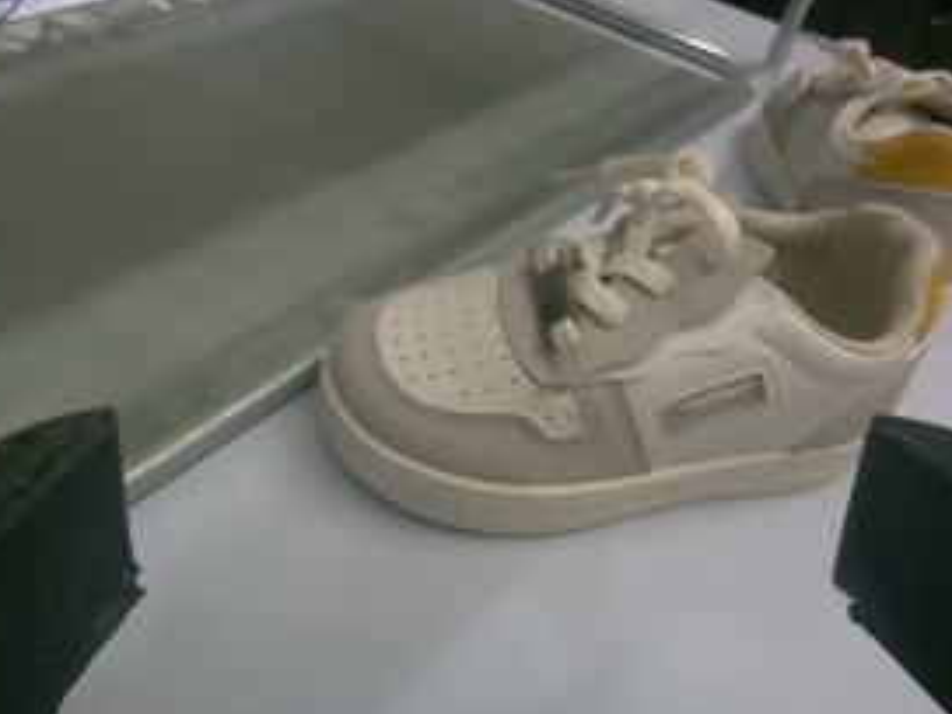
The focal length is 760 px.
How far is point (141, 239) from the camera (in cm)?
26.5
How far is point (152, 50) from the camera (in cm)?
36.3
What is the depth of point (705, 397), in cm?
17.9
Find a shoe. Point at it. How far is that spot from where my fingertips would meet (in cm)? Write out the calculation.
Where the fingertips would meet: at (478, 467), depth ≈ 11.4 cm
Shoe: at (628, 372), depth ≈ 17.7 cm
Ahead = object depth - fingertip depth = 17.7 - 11.4 = 6.3 cm
Right of the fingertips ≈ 4.0 cm
Down from the fingertips ≈ -1.8 cm
Straight-line distance = √(ahead² + right² + down²) = √(6.3² + 4.0² + (-1.8)²) = 7.7 cm
